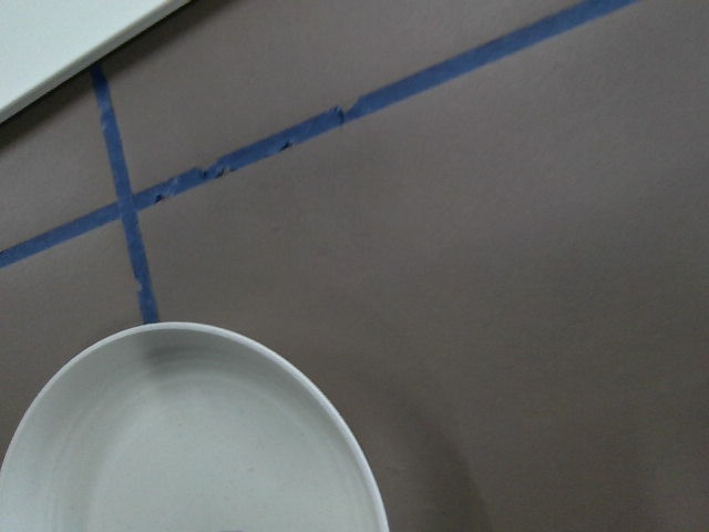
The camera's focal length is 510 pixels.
3D distance between pixel (418, 106) and pixel (463, 297) (cm): 9.3
sensor-to-pixel (230, 54) distance (cm): 27.4
d(pixel (682, 300), pixel (337, 416)) (cm): 14.9
distance camera to pixel (515, 37) (cm): 23.4
